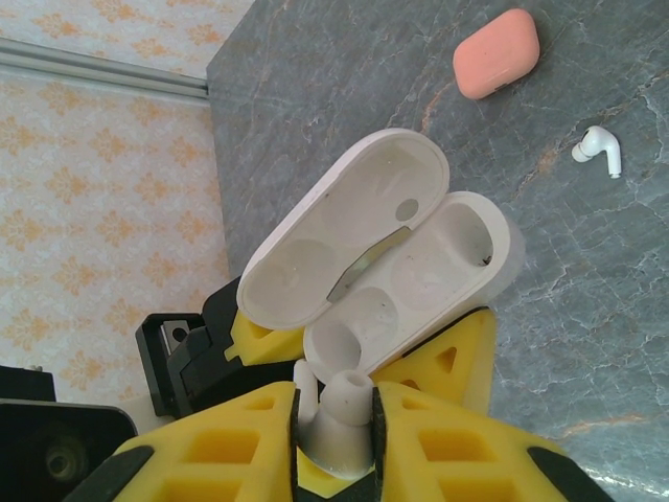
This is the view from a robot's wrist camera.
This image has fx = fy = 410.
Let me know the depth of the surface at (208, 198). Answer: ~77.3 cm
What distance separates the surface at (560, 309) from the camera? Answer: ~27.2 cm
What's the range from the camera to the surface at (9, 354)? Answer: ~56.1 cm
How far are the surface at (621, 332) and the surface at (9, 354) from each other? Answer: ~70.9 cm
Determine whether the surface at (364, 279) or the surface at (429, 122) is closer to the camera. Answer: the surface at (364, 279)
